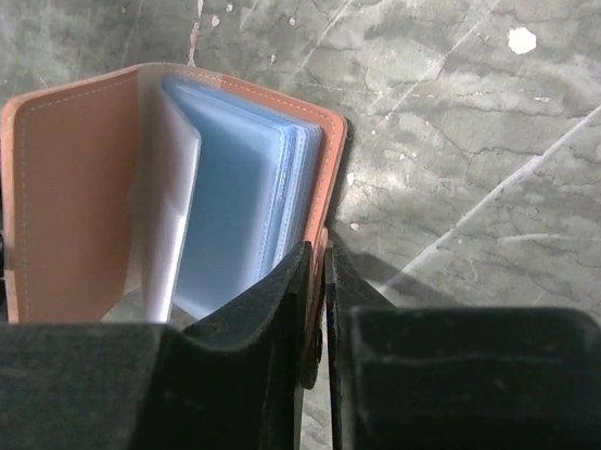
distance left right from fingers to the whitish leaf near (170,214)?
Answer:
Left by 60 millimeters
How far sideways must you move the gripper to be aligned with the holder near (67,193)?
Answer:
Left by 85 millimeters
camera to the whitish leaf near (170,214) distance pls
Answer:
Approximately 162 millimeters
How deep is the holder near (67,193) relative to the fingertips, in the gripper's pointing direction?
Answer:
Approximately 8 millimeters
